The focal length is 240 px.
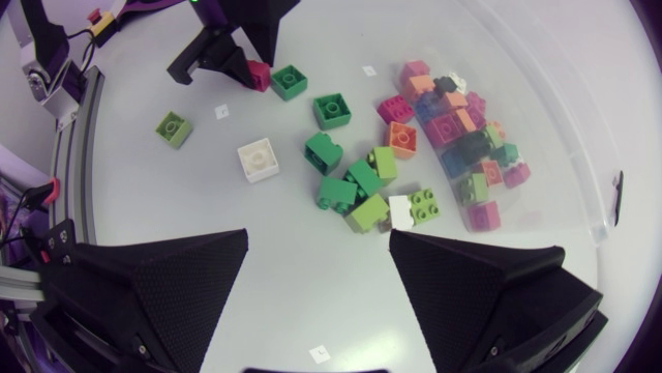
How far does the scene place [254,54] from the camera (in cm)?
28.9

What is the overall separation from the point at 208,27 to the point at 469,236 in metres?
0.347

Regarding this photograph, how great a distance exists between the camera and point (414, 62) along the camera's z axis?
230 mm

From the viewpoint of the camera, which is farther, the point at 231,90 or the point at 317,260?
the point at 231,90

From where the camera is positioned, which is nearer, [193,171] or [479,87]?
[479,87]

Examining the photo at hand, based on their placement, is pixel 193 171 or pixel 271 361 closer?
pixel 271 361

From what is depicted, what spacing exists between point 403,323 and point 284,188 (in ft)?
0.611

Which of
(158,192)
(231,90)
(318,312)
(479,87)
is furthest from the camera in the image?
(231,90)

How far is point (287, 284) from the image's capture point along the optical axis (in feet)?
0.655

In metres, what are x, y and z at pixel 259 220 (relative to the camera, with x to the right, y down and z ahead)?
(-0.060, 0.043, 0.217)

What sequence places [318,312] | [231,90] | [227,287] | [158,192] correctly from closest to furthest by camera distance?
[227,287], [318,312], [158,192], [231,90]

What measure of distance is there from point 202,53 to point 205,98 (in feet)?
0.339

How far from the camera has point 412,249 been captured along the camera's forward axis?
0.083 metres

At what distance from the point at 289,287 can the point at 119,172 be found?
24.8cm

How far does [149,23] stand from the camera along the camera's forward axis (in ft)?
1.042

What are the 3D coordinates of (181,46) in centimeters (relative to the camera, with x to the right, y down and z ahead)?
(-22.8, -20.9, 29.1)

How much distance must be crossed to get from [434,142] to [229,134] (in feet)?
0.776

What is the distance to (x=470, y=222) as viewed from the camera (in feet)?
0.738

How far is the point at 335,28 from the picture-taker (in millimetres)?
324

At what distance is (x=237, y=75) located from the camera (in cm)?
21.5

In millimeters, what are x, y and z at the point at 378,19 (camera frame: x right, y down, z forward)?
(101, -280, 348)

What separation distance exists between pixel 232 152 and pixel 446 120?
0.755 feet

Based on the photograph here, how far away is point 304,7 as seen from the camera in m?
0.341
